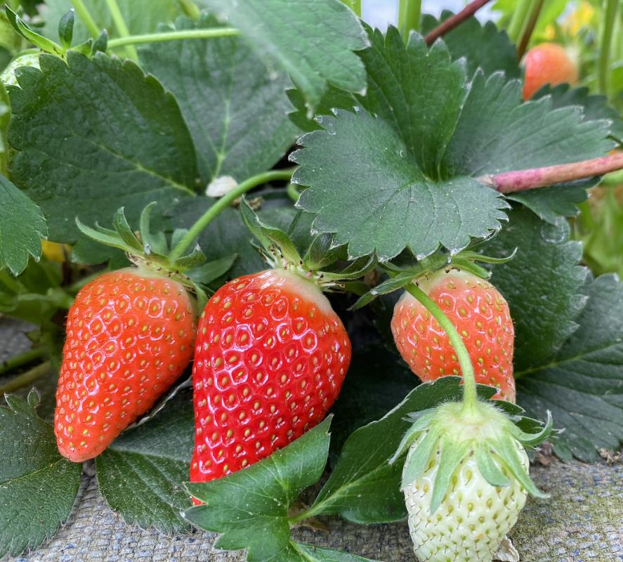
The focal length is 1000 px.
In this image, which is closer: the green leaf at column 96, row 143 or the red strawberry with green calyx at column 264, row 360? Format: JSON
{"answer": "red strawberry with green calyx"}
wondering how long the green calyx at column 468, row 441 is
(Unit: cm) Format: JSON
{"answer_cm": 3.0}
Width across the green leaf at column 96, row 143, please. (Unit: cm) Format: JSON
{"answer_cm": 4.8}
What's the camera's distance to the trifoliate leaf at column 429, row 152, in cm? Format: JSON
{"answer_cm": 24.5}
Can I get the width of the strawberry stem at column 225, row 204, in cm? Format: JSON
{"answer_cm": 0.3}
Give an estimate of the distance between the trifoliate leaf at column 429, row 152 and the green calyx at column 468, row 441. (Unit: cm) Format: JSON
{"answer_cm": 8.1}
Before I pick it up, is the red strawberry with green calyx at column 264, row 360 wider than 7cm? Format: JSON
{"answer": false}
Determine whether the green stem at column 174, row 36 or the green calyx at column 468, row 441 is closer to the camera. Format: JSON
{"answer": "green calyx"}
